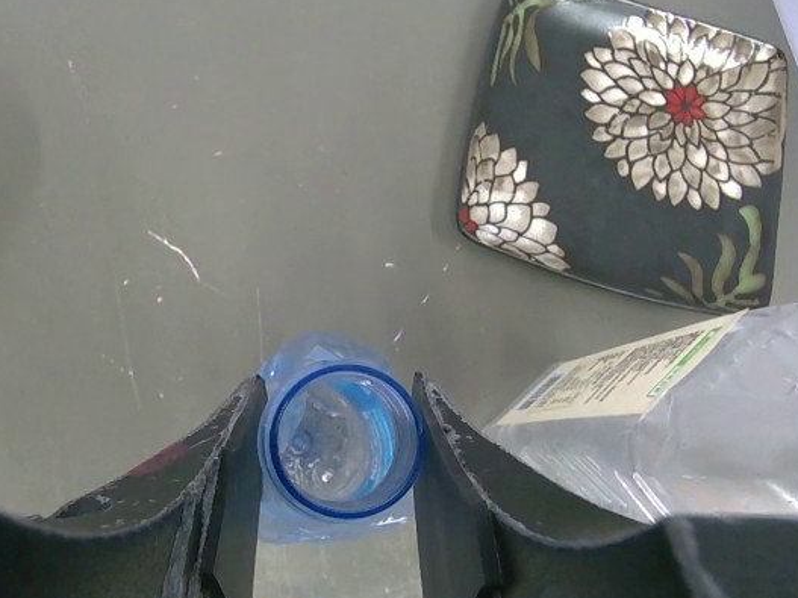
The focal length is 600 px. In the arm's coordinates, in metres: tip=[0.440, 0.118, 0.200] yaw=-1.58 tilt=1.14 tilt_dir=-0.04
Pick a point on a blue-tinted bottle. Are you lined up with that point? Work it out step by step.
Blue-tinted bottle: pixel (336, 444)
Where the gripper would land if lowered vertically: (342, 391)
Offset right in the image ≈ -0.002 m
Offset up in the image ≈ -0.013 m
Image right, in the arm's axes = (cos(yaw), sin(yaw)) = (cos(-1.58), sin(-1.58)) = (-0.009, -1.000)
Image up, in the arm's axes = (-sin(yaw), cos(yaw)) = (1.000, -0.009)
Move = offset right * image right + offset up * image up = -0.002 * (-0.009, -1.000) + (-0.013) * (1.000, -0.009) = (-0.013, 0.002) m
New position = tip + move = (0.440, 0.118) + (-0.013, 0.002) = (0.427, 0.120) m
Length of the move = sqrt((-0.013)^2 + 0.002^2) = 0.013 m
Lined up (within 0.02 m)? 0.013 < 0.02, so yes
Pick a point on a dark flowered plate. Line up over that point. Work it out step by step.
Dark flowered plate: pixel (629, 140)
Where the gripper would land if lowered vertically: (342, 391)
Offset right in the image ≈ 0.191 m
Offset up in the image ≈ 0.185 m
Image right, in the arm's axes = (cos(yaw), sin(yaw)) = (cos(-1.58), sin(-1.58)) = (-0.009, -1.000)
Image up, in the arm's axes = (-sin(yaw), cos(yaw)) = (1.000, -0.009)
Move = offset right * image right + offset up * image up = 0.191 * (-0.009, -1.000) + 0.185 * (1.000, -0.009) = (0.183, -0.193) m
New position = tip + move = (0.440, 0.118) + (0.183, -0.193) = (0.623, -0.075) m
Length of the move = sqrt(0.183^2 + (-0.193)^2) = 0.266 m
Lined up to begin with (within 0.02 m)? 0.266 >= 0.02, so no
